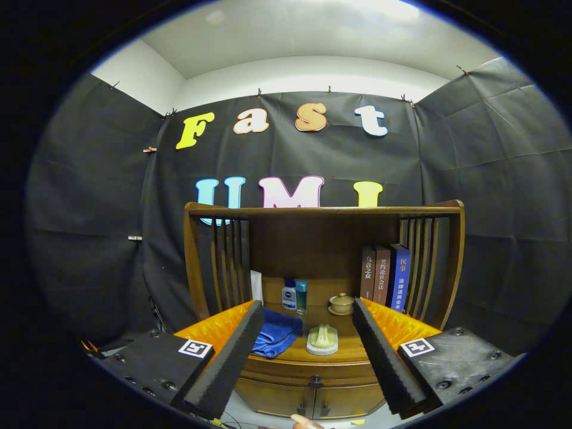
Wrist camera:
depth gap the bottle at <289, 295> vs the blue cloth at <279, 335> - 23.5 cm
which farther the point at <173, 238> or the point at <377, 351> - the point at <173, 238>
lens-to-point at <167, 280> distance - 109.8 cm
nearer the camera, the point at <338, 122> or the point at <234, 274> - the point at <234, 274>
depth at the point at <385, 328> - 8.2 cm
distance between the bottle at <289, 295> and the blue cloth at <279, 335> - 23.7 cm
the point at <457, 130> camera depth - 71.4 cm
